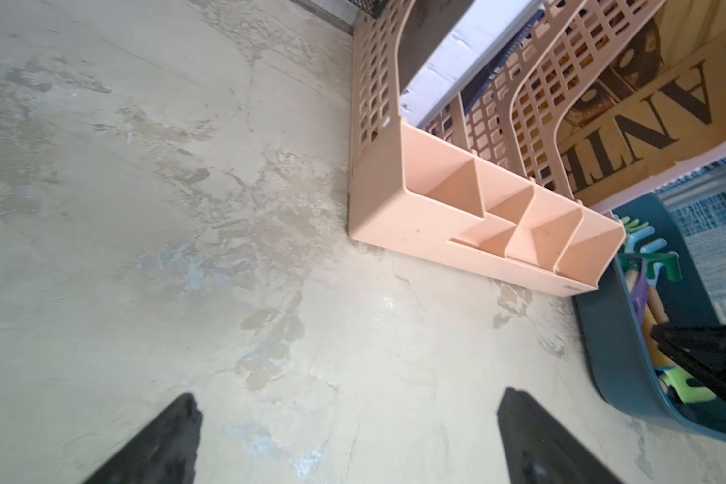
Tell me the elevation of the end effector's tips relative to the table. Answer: The drop is 16 cm.
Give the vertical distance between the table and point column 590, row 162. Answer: It's 11 cm up.
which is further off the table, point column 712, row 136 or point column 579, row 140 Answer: Point column 712, row 136 is higher.
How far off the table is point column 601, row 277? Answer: Its height is 5 cm.
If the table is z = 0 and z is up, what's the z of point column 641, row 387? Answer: Its height is 4 cm.
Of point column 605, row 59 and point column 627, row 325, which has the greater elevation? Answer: It's point column 605, row 59.
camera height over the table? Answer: The camera is at 26 cm.
